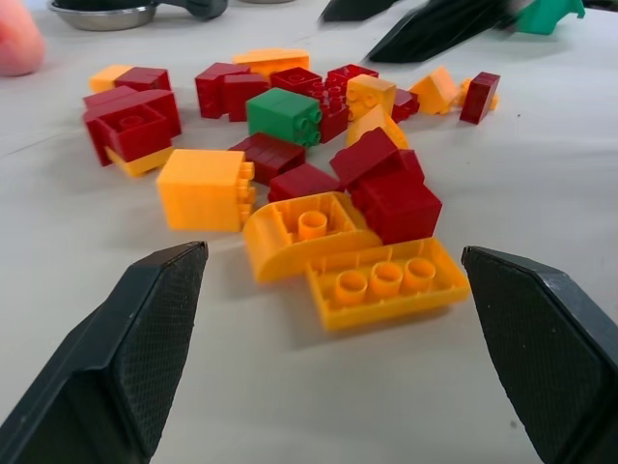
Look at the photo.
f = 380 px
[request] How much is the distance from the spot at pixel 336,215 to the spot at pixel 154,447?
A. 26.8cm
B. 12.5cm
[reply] B
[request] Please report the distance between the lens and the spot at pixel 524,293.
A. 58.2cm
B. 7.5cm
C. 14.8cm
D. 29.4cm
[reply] B
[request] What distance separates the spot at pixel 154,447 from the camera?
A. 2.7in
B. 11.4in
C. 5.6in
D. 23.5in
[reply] A
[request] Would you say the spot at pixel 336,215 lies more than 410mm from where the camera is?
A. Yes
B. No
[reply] B
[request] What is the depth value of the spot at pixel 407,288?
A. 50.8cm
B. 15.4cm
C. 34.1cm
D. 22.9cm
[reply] B
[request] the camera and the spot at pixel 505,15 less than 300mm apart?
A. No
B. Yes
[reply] B
